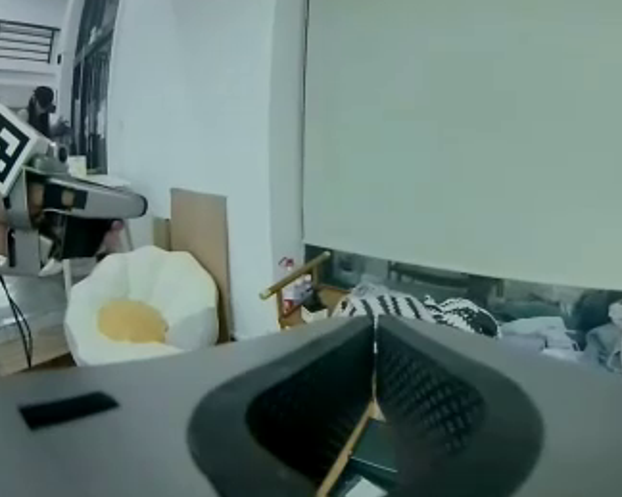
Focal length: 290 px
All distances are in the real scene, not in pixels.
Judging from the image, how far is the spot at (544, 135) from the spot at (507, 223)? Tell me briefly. Roughly 36.9 centimetres in a straight line.
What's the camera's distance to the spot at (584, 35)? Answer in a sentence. Its depth is about 54.9 centimetres.
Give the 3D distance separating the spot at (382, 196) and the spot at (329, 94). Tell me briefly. approx 56.2 centimetres
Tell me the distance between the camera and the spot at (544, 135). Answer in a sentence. I'd say 77.0 centimetres.
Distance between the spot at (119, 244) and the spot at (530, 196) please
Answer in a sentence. They're about 253.6 centimetres apart.
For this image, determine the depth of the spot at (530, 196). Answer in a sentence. It's roughly 87.0 centimetres from the lens.
